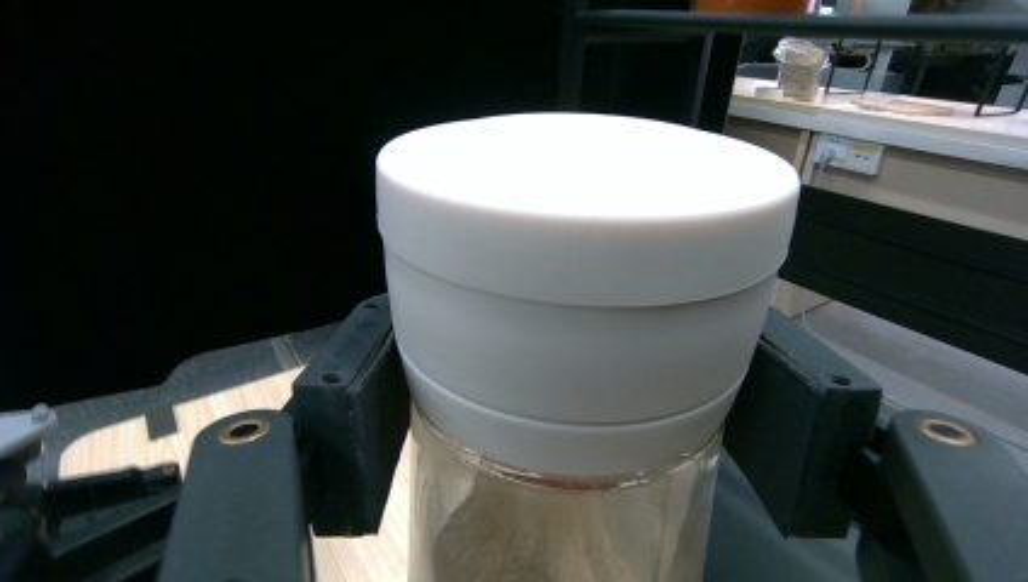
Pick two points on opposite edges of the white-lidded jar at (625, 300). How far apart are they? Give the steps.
Real span ≈ 4.8 cm
Endpoints: (391, 300), (767, 300)
Span in the image = 767 − 391 = 376 px
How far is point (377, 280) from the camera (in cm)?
147.6
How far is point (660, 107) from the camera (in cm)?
136.5
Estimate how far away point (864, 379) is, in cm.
7.1
